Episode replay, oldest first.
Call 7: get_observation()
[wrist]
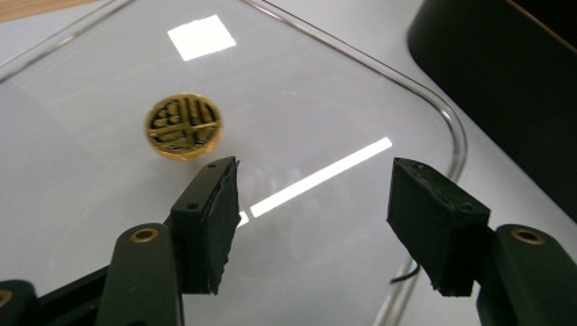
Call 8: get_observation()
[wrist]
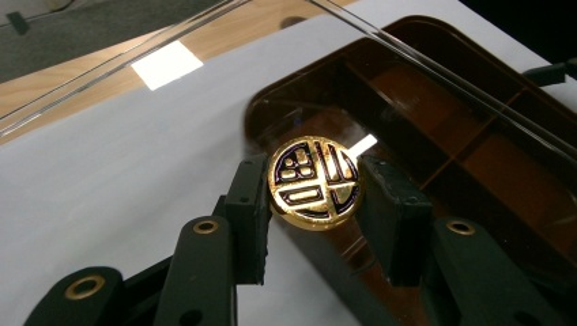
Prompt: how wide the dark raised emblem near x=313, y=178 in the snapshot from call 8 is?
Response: About 3cm, judging by the image.

